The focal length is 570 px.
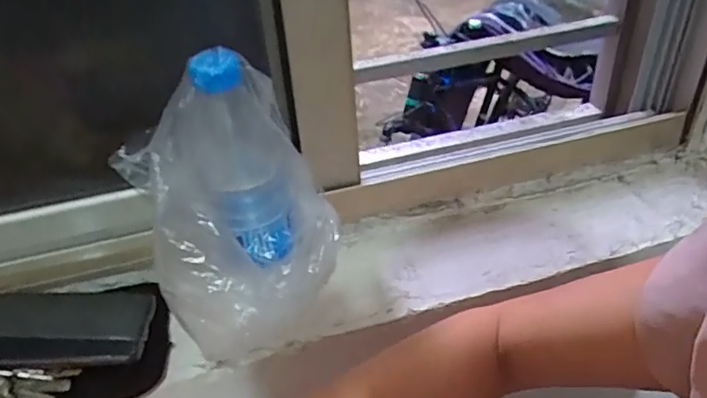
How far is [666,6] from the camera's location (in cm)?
55.9

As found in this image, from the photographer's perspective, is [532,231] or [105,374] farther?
[532,231]

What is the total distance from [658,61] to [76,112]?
680 millimetres

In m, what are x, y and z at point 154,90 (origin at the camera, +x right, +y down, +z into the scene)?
(-0.246, -0.134, 0.702)

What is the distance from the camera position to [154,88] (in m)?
0.700

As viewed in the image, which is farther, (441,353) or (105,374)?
(105,374)

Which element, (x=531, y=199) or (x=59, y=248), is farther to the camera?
(x=531, y=199)

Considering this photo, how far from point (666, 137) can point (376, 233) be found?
310mm

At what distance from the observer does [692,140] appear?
0.576 metres

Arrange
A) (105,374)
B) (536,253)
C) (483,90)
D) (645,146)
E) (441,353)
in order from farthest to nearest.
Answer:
(483,90)
(645,146)
(536,253)
(105,374)
(441,353)

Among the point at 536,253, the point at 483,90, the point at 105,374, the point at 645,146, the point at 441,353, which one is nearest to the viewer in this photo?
the point at 441,353

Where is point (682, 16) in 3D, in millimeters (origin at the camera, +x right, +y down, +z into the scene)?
(317, -176, 546)

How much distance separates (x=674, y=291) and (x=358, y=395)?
0.609ft

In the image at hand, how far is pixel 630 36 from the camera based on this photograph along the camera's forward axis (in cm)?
62.5

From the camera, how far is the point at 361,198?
0.514 meters

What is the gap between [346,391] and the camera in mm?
347

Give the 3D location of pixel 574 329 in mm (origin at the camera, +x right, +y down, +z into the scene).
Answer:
(131, 78, 337)

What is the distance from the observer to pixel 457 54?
0.641 metres

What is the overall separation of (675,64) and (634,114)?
65 mm

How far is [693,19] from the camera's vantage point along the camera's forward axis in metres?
0.535

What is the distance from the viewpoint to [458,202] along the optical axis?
0.544 m

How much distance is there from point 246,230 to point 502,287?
8.91 inches

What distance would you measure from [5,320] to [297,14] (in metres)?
0.369
